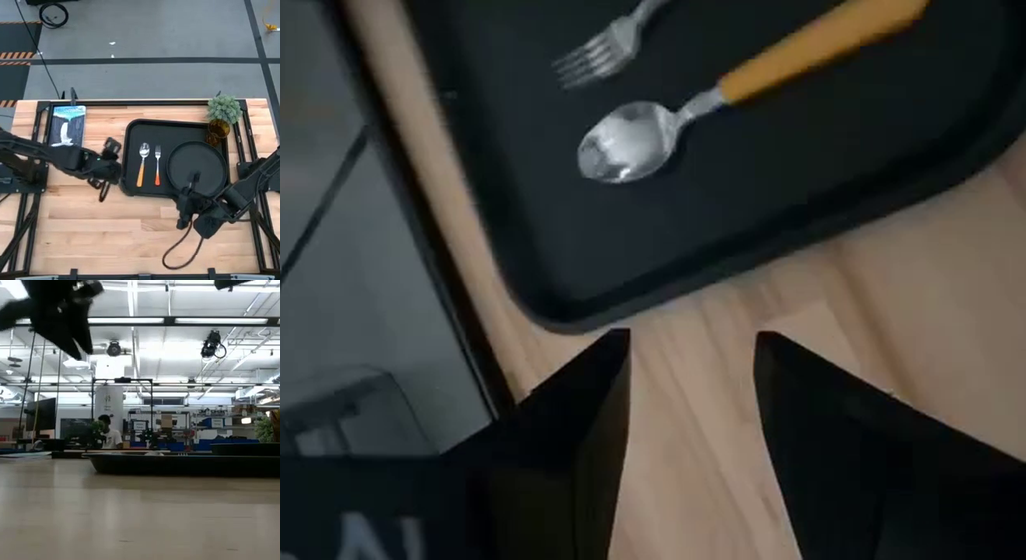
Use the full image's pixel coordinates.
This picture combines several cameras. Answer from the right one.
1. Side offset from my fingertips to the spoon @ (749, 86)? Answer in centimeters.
Right: 4.0 cm
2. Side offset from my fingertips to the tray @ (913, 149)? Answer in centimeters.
Right: 10.8 cm
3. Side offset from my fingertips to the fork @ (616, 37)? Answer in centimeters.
Left: 3.5 cm
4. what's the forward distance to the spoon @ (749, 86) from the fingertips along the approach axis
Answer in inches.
8.0 in
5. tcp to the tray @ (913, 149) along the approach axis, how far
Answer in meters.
0.150 m
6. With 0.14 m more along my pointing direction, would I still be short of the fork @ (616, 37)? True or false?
True
